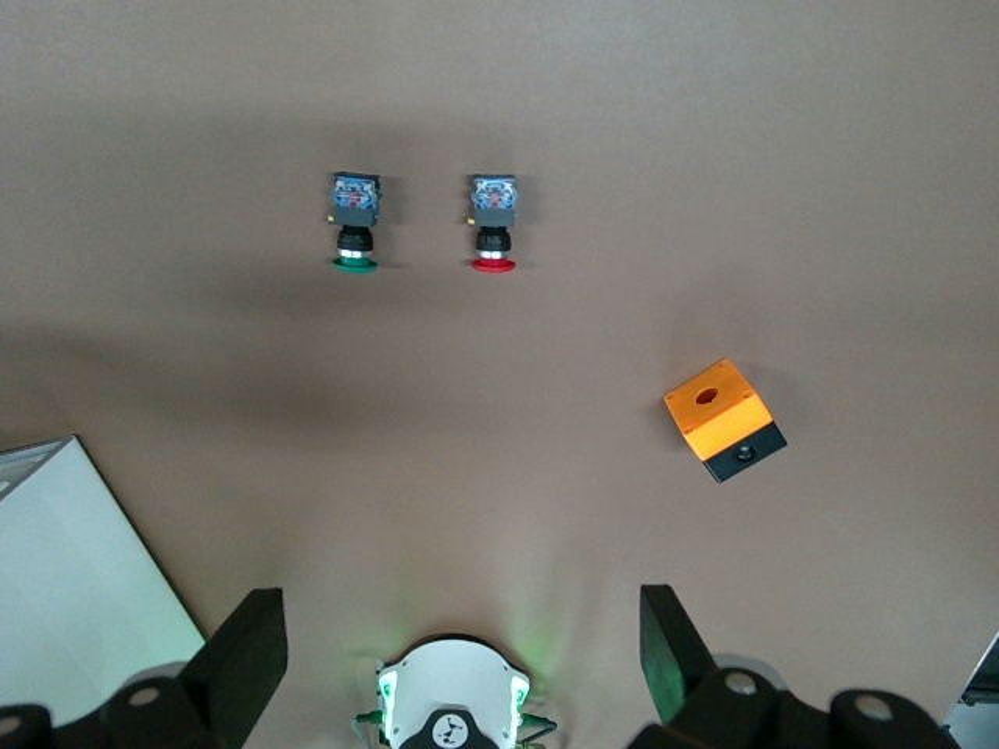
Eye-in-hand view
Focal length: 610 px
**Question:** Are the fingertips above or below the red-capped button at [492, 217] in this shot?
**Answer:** Below.

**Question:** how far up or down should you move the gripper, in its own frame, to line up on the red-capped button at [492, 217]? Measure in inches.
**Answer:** Up: 5.9 in.

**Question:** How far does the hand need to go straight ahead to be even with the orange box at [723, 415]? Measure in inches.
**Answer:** 14.0 in.

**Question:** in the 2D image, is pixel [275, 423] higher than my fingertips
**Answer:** Yes.

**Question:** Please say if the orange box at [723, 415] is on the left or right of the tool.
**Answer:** Right.

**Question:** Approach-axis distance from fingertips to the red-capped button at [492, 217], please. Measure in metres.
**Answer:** 0.344 m.

